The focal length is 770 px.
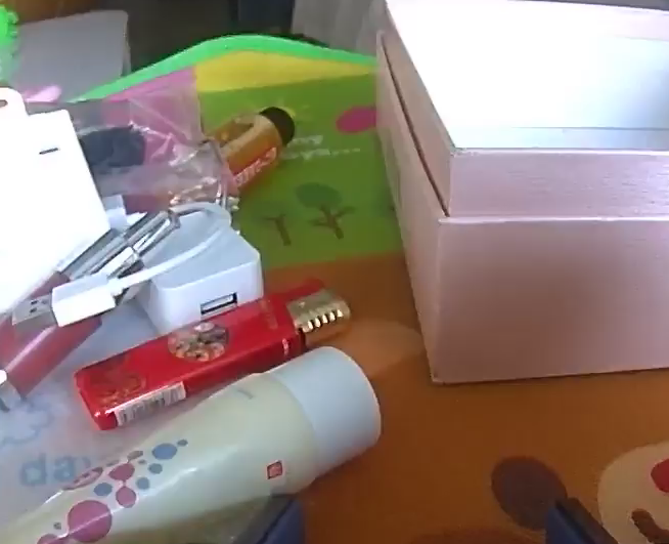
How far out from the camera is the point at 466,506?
16.9cm

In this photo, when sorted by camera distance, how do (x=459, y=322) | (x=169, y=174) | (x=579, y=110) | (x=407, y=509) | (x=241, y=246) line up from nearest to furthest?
(x=407, y=509) → (x=459, y=322) → (x=241, y=246) → (x=169, y=174) → (x=579, y=110)

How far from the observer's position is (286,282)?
25.6 centimetres

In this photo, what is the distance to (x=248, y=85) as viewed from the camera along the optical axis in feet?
1.422

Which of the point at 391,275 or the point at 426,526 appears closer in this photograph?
the point at 426,526

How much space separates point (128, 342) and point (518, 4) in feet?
0.764

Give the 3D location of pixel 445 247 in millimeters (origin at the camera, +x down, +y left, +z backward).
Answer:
(-6, -27, -184)

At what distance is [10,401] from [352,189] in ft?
0.558

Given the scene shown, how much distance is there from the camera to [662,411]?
0.630 ft

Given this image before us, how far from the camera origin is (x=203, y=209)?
0.240 metres

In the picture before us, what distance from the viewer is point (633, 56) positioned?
13.76 inches

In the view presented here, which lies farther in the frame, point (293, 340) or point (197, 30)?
point (197, 30)

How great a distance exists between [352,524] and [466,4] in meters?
0.252

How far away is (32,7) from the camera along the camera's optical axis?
1870 mm

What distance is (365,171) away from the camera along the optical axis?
331 millimetres

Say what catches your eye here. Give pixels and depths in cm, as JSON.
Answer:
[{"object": "cream tube", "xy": [173, 480], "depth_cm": 14.1}, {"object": "red lighter", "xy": [204, 358], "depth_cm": 20.6}, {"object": "red USB stick", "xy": [40, 337], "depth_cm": 19.4}]

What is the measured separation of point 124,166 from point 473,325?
14.5 cm

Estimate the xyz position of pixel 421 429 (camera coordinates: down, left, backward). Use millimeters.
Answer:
(40, -22, -192)
